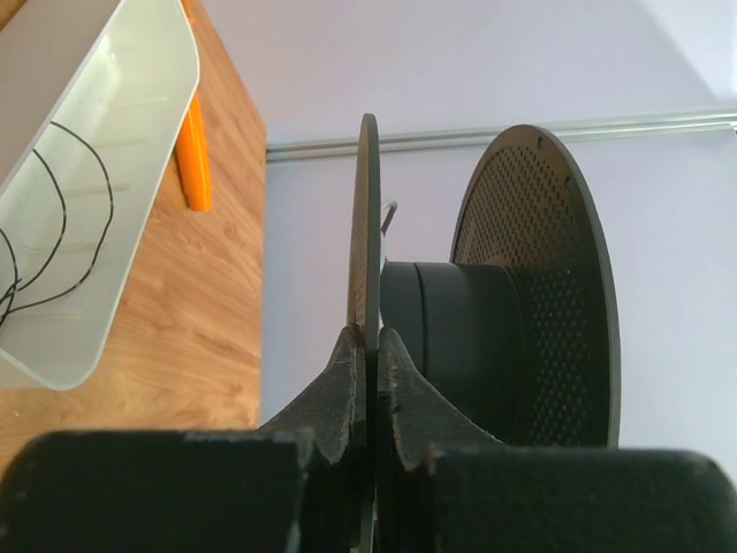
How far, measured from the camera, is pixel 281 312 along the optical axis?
0.94 m

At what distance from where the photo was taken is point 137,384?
46.6cm

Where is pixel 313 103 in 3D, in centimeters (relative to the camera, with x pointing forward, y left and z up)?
(90.4, 9.8, 31.3)

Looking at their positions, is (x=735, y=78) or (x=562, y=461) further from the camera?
(x=735, y=78)

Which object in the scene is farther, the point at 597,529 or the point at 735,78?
the point at 735,78

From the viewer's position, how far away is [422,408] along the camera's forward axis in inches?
3.50

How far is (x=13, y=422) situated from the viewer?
1.047ft

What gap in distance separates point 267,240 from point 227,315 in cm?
30.9

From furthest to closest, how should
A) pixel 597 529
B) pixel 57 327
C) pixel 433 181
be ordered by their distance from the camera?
1. pixel 433 181
2. pixel 57 327
3. pixel 597 529

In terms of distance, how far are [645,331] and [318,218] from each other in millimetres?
641

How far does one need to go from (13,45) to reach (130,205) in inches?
4.50

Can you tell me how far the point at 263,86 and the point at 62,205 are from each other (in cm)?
57.2

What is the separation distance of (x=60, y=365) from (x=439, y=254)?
2.481 ft

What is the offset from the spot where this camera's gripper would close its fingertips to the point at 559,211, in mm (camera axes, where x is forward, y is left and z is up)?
(24, -66, 42)

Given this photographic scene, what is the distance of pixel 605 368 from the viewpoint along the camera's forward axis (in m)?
0.14

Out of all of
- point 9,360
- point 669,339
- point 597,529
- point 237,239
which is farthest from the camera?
point 669,339

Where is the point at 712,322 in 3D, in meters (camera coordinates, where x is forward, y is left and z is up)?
(0.863, -0.610, -0.081)

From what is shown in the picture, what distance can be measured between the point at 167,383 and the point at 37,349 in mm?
246

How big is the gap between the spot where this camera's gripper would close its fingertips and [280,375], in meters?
0.79

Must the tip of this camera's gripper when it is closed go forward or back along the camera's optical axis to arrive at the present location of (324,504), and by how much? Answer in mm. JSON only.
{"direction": "back", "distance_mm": 105}

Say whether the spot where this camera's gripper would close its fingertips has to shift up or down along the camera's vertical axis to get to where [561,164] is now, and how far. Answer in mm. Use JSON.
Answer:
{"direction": "up", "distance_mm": 58}

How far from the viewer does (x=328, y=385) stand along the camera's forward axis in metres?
0.10

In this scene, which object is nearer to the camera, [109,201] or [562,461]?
[562,461]

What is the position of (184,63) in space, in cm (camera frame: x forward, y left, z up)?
(44.8, 16.4, 19.0)

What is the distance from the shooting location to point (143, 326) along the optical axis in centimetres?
48.2

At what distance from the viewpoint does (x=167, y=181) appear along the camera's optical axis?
0.55 m

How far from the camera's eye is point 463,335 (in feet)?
0.59
